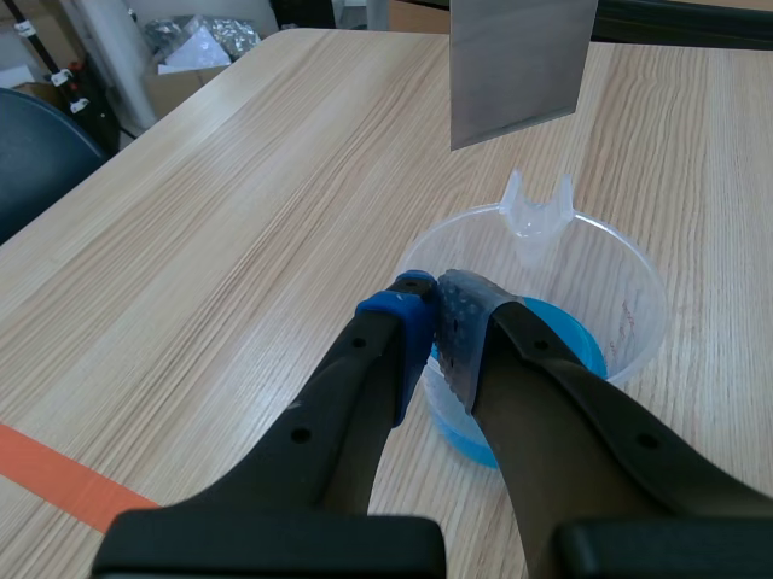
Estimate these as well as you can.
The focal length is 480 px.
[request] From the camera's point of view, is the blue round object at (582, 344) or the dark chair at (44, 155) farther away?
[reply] The dark chair is further.
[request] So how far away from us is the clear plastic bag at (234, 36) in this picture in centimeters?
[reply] 197.3cm, roughly.
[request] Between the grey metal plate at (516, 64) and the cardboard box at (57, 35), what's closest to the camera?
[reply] It looks like the grey metal plate is nearer.
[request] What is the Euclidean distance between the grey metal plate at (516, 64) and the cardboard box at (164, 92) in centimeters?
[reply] Best guess: 215.5cm.
